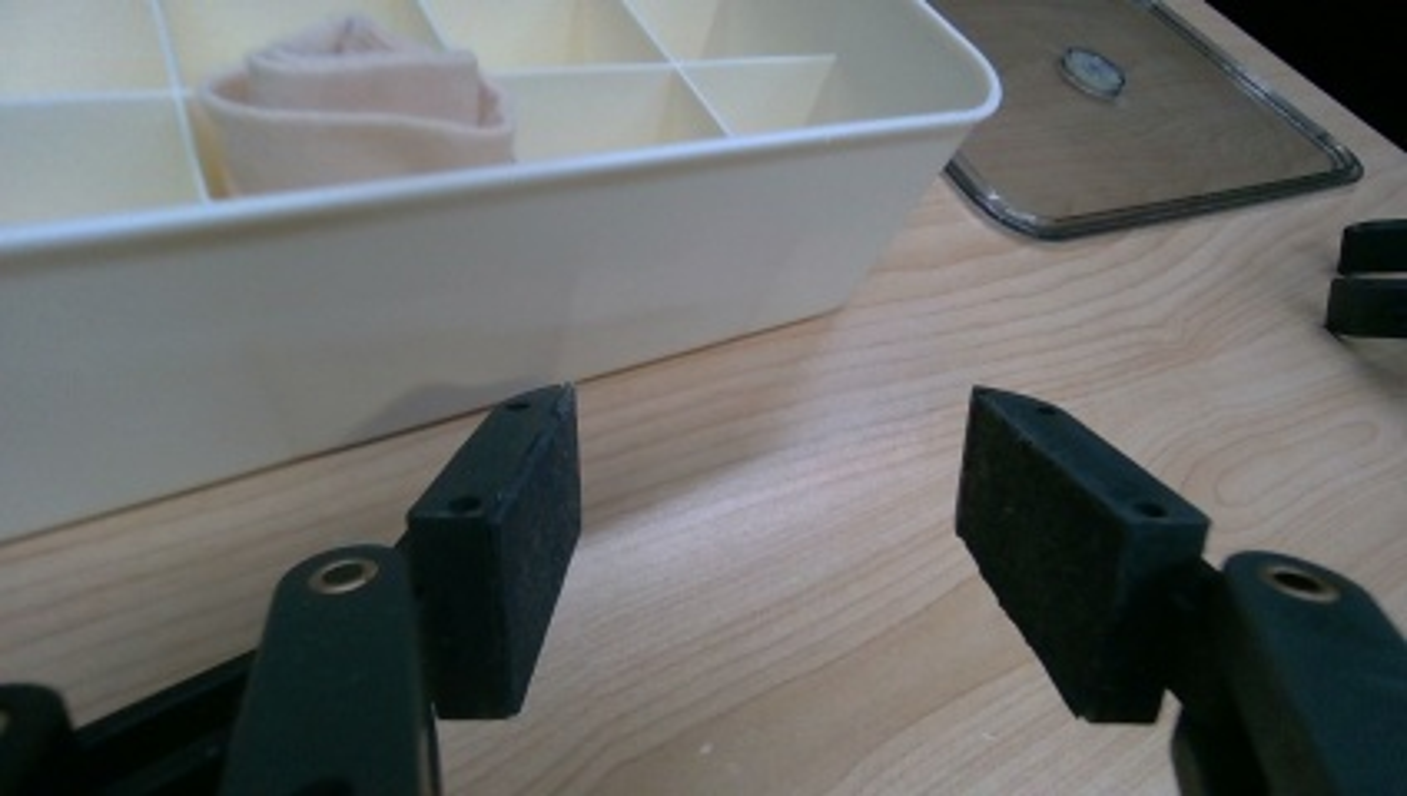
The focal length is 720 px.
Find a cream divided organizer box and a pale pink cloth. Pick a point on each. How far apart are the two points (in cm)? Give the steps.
Cream divided organizer box: pixel (240, 333), depth ≈ 11.6 cm
Pale pink cloth: pixel (350, 107), depth ≈ 13.1 cm
Offset in the image plane ≈ 4.4 cm
Depth offset = 13.1 − 11.6 = 1.5 cm
Straight-line distance = √(offset in the image plane² + depth offset²) = √(4.4² + 1.5²) = 4.6 cm
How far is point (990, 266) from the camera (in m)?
0.266
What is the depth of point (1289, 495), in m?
0.238
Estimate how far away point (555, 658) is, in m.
0.149
